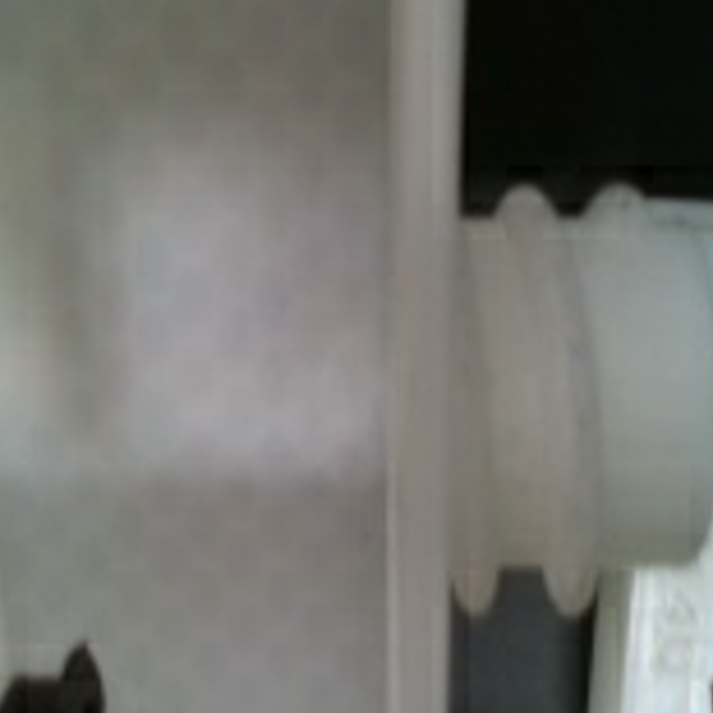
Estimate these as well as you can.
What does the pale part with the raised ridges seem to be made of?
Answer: Plastic, by the look of it
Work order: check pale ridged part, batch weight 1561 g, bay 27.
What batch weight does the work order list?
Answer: The work order lists a batch weight of 1561 g.
What's the distance to the spot at (669, 328) from the camera position?
Answer: Approximately 68 mm.
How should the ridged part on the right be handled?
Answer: Grip it gently and avoid scraping or crushing its raised ridges.
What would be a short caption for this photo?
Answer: Blurry close-up of a pale threaded part
From the camera, how far is the spot at (181, 623)?
Answer: Approximately 114 mm.
